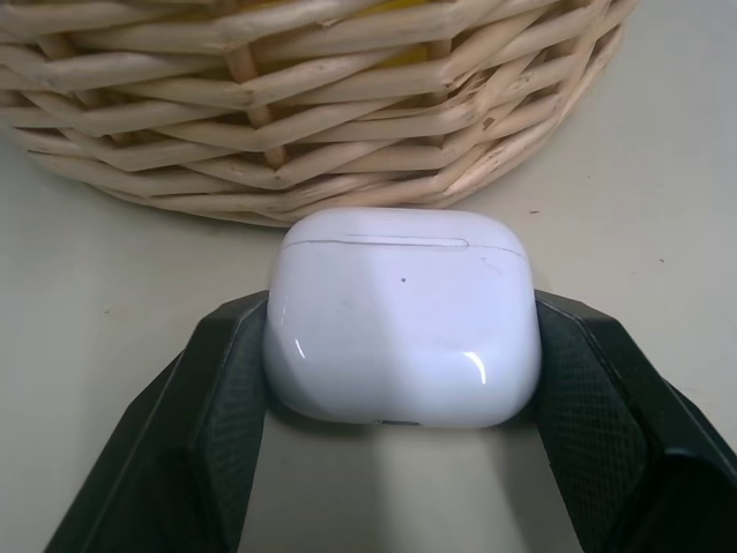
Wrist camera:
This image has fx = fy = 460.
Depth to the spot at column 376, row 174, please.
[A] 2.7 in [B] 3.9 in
B
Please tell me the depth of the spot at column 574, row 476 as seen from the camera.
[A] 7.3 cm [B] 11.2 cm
A
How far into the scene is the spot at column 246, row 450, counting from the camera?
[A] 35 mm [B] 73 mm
B
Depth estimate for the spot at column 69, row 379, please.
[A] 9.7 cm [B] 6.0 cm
A
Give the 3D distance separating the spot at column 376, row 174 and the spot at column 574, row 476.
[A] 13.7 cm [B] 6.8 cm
B
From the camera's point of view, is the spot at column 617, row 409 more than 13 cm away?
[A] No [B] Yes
A
